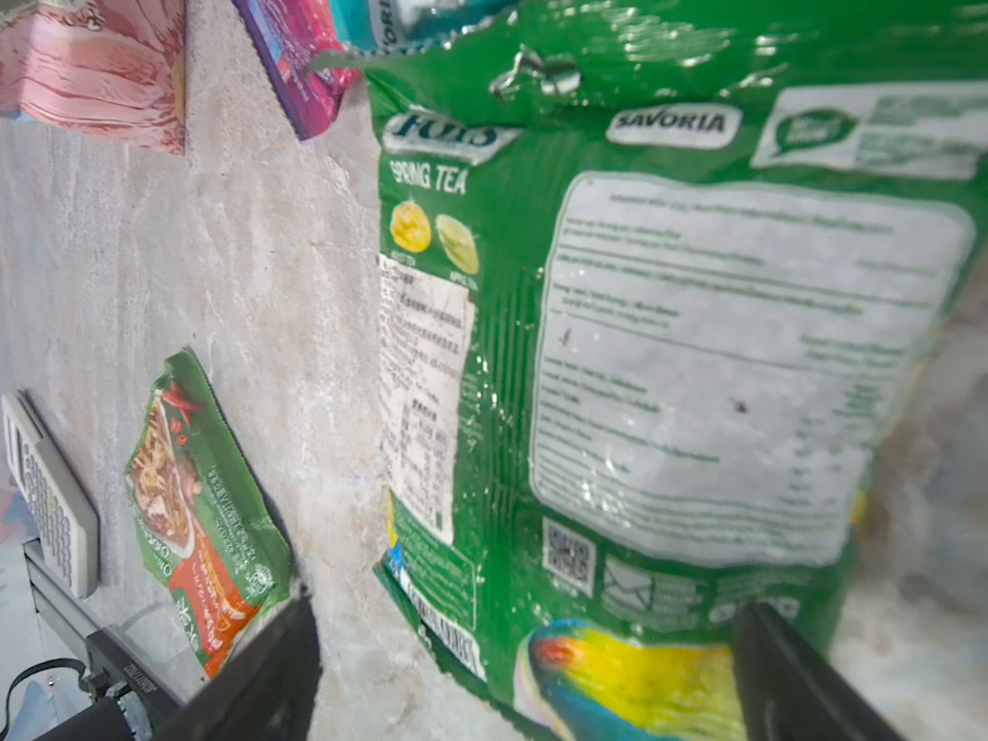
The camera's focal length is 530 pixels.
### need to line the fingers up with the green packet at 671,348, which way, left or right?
Right

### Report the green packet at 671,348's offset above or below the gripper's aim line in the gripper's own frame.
Up: 4.6 cm

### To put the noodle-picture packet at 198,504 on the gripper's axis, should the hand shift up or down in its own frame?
Down

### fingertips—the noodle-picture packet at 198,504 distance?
21.0 cm

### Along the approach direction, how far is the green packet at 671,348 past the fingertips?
1.4 cm

